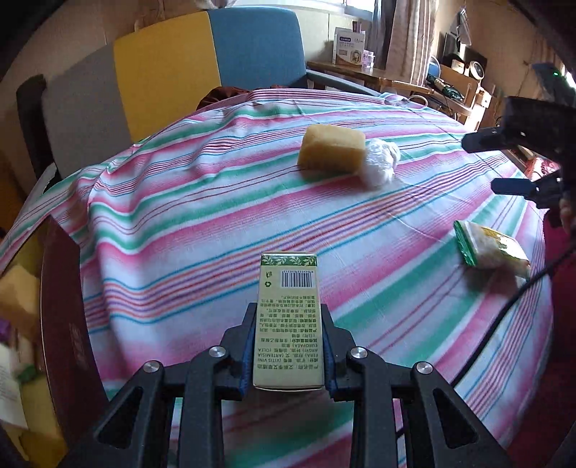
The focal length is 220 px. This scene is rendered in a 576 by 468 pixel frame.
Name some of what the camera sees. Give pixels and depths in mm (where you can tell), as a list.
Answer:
- green carton box (288, 316): 93 mm
- wooden desk (360, 72): 662 mm
- yellow sponge (331, 148): 200 mm
- snack packet (491, 248)
- striped tablecloth (215, 230): 167 mm
- dark red box (68, 324)

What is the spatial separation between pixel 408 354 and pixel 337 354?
69 millimetres

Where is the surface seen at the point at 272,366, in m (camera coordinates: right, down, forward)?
(-0.005, 0.045, 0.079)

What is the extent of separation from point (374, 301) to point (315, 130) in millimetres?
183

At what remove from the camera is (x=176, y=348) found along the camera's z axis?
112 mm

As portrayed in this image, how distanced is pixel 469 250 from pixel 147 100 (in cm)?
92.0

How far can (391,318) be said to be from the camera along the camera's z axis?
125 mm

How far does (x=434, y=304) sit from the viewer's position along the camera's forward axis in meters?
0.129

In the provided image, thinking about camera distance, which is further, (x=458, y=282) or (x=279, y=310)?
(x=458, y=282)

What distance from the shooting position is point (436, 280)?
14.1 centimetres

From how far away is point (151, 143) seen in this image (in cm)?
24.9

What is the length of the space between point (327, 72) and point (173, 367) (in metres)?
1.268

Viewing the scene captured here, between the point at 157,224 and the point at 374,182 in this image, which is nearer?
the point at 157,224

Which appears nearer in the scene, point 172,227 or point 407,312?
point 407,312

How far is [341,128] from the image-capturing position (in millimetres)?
220

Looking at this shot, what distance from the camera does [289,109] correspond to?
0.312m

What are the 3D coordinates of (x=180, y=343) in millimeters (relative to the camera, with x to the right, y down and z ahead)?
(-63, 55, 114)

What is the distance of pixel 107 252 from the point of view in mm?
135
